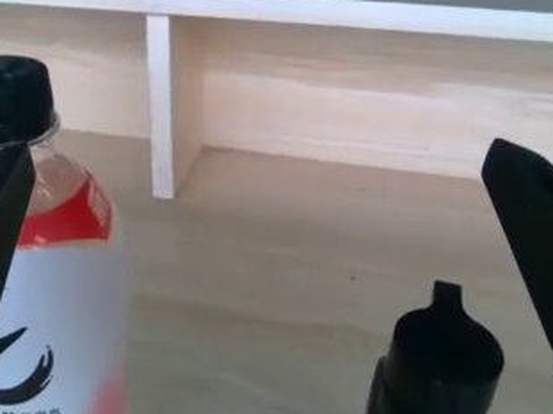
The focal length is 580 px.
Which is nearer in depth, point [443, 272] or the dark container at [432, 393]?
The dark container at [432, 393]
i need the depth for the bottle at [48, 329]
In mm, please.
162 mm
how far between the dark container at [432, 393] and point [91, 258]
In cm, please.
10.2 cm
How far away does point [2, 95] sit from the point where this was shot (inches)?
5.6 in
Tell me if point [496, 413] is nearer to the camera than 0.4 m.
Yes
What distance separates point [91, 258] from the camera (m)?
0.165 m
